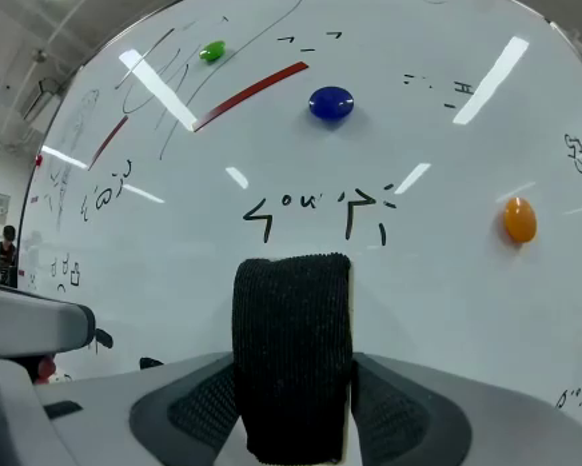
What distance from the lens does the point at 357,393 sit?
3.08 inches

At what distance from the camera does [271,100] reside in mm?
141

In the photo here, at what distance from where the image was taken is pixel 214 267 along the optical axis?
0.123 m

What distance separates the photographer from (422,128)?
0.115m

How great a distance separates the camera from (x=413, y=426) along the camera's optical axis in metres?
0.042

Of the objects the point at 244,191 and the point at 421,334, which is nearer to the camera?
the point at 421,334

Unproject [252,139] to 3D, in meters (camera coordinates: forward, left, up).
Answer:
(0.137, 0.027, 0.066)

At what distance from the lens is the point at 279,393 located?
0.079m

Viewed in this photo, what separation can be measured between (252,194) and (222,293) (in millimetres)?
65

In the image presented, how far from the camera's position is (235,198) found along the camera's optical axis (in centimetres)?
13.0

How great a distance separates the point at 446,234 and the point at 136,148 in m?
0.262

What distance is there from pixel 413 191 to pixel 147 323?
0.206m

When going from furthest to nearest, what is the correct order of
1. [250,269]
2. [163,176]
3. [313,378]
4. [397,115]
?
[163,176], [397,115], [250,269], [313,378]

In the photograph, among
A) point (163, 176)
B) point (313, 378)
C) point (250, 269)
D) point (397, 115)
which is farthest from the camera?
point (163, 176)

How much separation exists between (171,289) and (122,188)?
11.5 centimetres

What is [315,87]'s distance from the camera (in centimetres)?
13.7

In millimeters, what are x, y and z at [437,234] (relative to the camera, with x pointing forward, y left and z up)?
(101, -84, 1)

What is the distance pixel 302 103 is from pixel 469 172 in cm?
12.3

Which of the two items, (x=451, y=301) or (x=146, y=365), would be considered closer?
(x=451, y=301)

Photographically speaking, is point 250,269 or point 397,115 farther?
point 397,115

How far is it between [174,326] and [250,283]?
7.8 centimetres

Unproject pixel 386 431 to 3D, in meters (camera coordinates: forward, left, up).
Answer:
(0.053, -0.038, -0.079)

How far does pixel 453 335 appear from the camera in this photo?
0.087 metres
